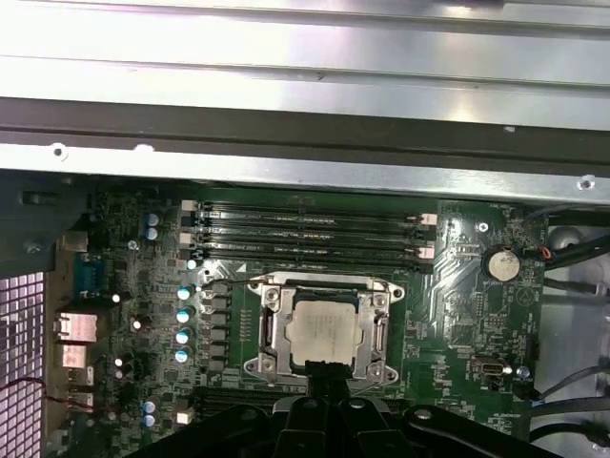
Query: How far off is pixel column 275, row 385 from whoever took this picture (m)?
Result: 0.256 metres
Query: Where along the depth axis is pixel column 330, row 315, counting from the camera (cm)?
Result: 24.6 centimetres
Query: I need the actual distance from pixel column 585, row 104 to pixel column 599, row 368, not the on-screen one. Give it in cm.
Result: 18.9 centimetres
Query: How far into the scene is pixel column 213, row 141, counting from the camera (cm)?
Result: 9.9 centimetres
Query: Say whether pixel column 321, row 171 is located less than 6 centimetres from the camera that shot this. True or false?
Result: false
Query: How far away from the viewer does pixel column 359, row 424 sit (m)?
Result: 0.104 metres
